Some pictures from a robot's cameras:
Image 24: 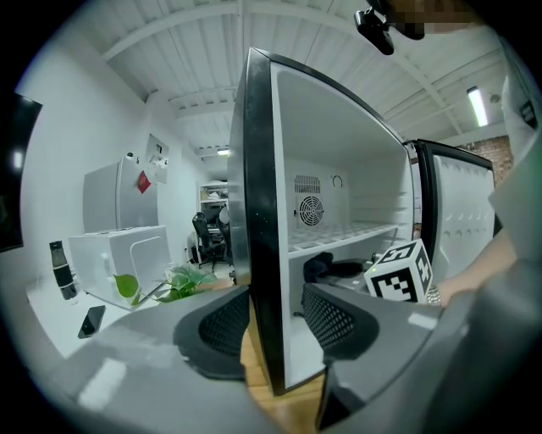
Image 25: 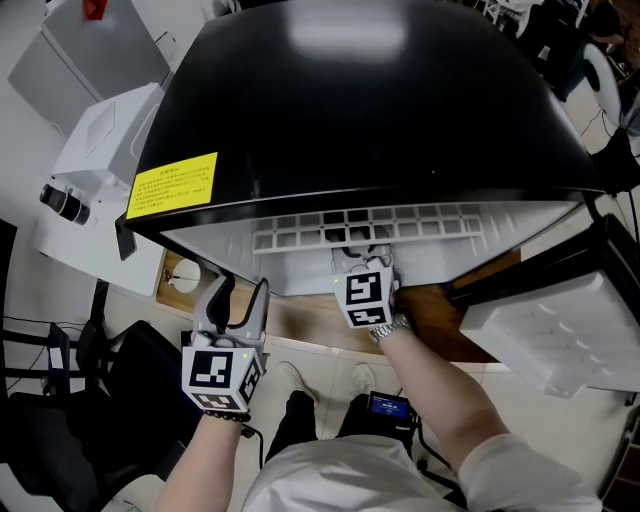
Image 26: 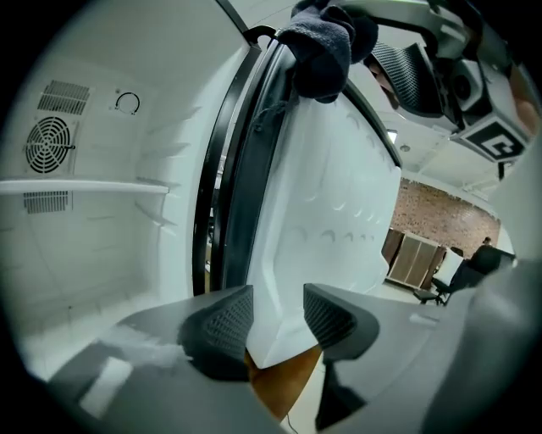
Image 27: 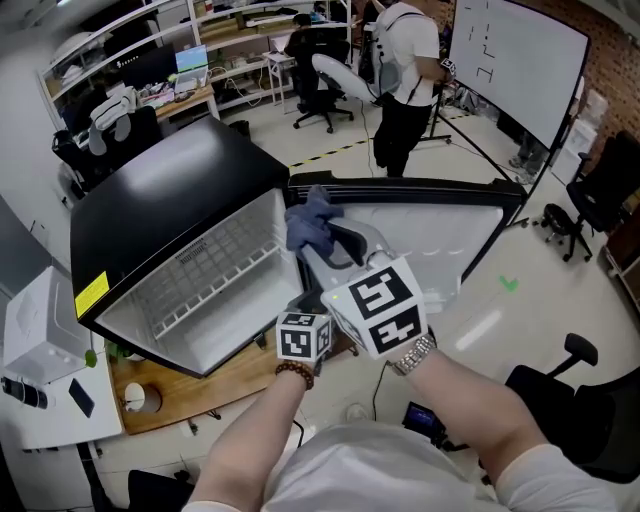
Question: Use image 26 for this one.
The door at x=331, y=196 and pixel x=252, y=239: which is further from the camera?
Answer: the door at x=331, y=196

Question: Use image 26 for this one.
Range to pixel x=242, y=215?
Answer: 0.10 m

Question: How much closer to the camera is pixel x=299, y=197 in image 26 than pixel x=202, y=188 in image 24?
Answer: 2.93 m

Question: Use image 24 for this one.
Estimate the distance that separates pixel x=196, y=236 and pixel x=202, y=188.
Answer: 1.35 m

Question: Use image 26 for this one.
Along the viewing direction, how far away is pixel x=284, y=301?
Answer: 0.17 m

